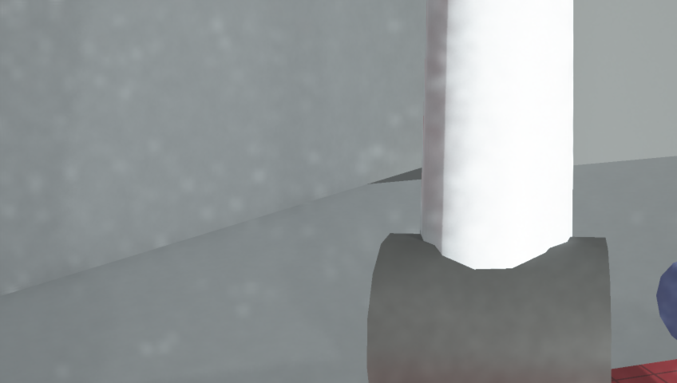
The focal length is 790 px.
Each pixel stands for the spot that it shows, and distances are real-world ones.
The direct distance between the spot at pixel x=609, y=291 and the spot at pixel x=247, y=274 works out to 2.95 metres.
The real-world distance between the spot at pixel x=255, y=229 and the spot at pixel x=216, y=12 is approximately 1.07 metres.
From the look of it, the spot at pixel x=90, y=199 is 3.34 metres from the camera.
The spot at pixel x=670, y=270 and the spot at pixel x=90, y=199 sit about 3.10 metres from each other.
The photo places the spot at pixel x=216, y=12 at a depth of 3.82 metres.
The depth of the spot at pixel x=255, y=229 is 3.91 metres.
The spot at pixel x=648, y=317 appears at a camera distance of 2.49 metres.
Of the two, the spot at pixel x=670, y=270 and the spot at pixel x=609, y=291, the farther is the spot at pixel x=670, y=270.
